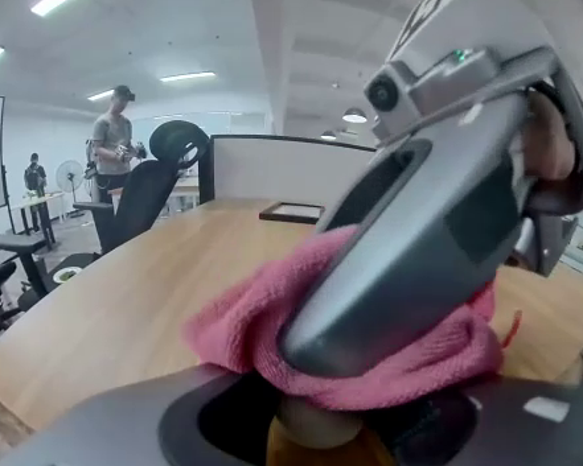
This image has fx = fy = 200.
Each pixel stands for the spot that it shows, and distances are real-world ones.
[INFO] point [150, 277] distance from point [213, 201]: 22 inches.
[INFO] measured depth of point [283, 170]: 32 inches.
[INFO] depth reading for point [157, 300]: 7 inches.
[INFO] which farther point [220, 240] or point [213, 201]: Point [213, 201].
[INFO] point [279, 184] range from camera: 32 inches.
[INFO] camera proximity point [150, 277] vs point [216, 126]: Point [150, 277].
